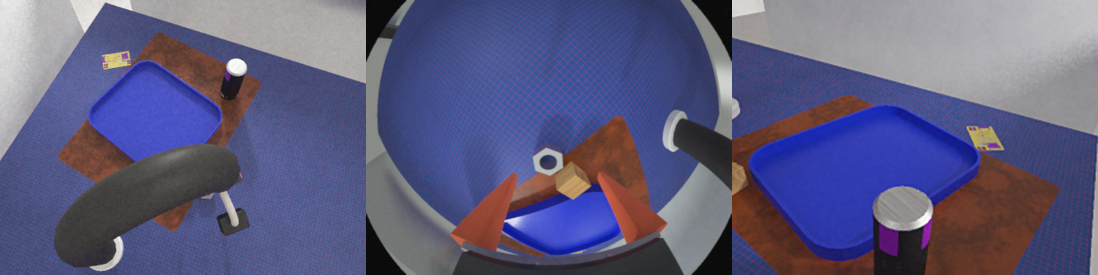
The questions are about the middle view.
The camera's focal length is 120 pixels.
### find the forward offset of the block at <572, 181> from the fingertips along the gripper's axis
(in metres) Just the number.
0.02

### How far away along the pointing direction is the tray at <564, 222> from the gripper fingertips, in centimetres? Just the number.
6

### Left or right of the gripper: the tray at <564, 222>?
right

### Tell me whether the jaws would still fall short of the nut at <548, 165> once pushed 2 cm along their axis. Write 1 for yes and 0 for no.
1

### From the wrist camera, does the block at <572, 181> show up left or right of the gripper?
right

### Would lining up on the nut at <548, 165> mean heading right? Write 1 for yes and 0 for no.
0

